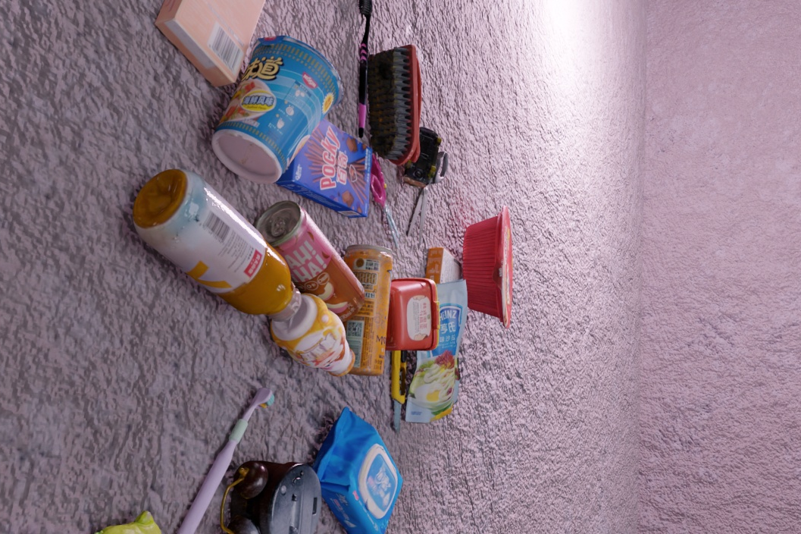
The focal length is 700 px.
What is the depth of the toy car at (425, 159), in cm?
95.9
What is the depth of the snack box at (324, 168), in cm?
77.5
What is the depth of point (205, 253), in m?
0.570
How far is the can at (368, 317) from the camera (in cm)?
80.1
